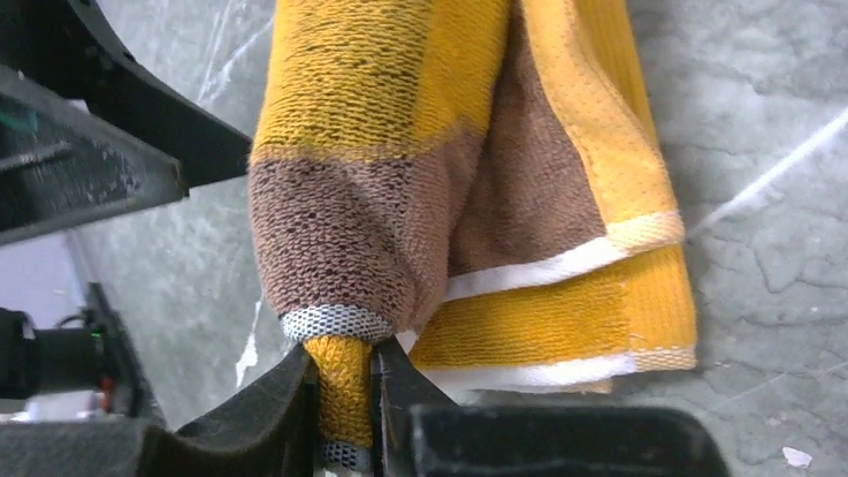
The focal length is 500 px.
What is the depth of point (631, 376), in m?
0.126
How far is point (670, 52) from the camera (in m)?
0.121
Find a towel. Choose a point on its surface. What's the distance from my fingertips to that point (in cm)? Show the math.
Where the fingertips would meet: pixel (354, 337), depth ≈ 14.9 cm
Towel: pixel (464, 218), depth ≈ 14.4 cm
Forward = object depth - fingertip depth = 14.4 - 14.9 = -0.5 cm
Right of the fingertips ≈ 3.2 cm
Down from the fingertips ≈ -3.5 cm
Distance = √(forward² + right² + down²) = √((-0.5)² + 3.2² + (-3.5)²) = 4.8 cm
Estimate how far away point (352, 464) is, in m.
0.105
